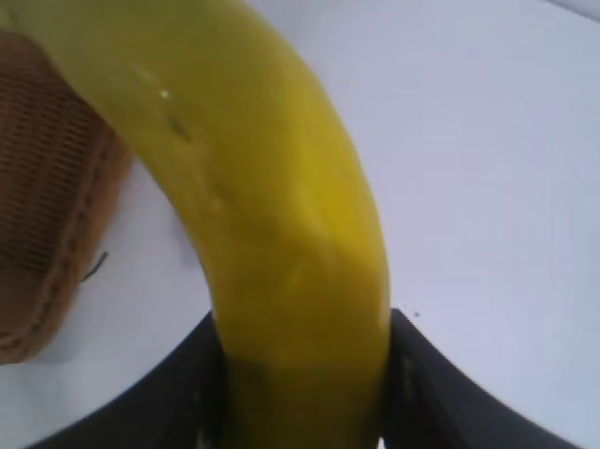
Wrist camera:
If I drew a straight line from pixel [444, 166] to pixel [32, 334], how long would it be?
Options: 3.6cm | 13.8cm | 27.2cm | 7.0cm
27.2cm
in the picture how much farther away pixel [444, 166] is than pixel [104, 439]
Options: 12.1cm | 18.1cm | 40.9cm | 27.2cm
27.2cm
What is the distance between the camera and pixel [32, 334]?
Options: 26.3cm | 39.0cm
26.3cm
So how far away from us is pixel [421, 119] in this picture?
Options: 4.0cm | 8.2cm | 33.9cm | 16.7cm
33.9cm
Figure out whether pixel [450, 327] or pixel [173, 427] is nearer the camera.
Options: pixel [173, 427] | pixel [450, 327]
pixel [173, 427]
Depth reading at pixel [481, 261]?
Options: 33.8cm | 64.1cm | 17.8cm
33.8cm
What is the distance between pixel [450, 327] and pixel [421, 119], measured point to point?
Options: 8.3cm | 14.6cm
14.6cm
